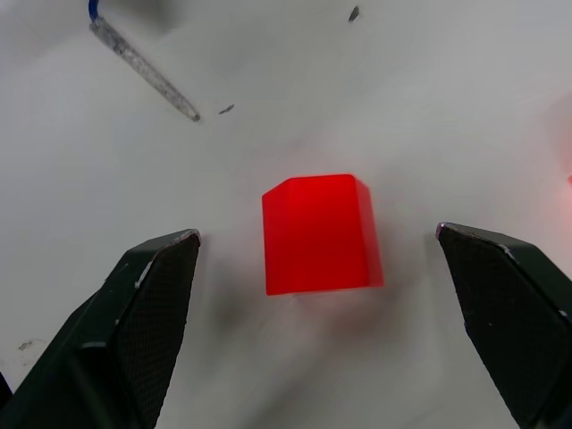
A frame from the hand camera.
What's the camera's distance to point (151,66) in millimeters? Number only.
129
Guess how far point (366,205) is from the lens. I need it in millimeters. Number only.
101
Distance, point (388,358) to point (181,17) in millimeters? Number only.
142
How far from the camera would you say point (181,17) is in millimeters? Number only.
134
